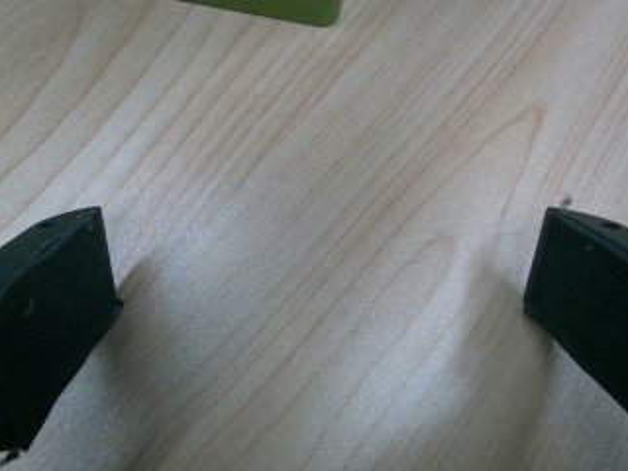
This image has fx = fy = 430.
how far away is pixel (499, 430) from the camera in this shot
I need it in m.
0.102 metres
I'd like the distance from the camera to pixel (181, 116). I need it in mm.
131 millimetres
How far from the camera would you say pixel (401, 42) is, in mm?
147 millimetres
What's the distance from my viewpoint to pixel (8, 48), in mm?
138 millimetres
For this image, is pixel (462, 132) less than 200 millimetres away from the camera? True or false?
true
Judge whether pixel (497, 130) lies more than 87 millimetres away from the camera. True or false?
true
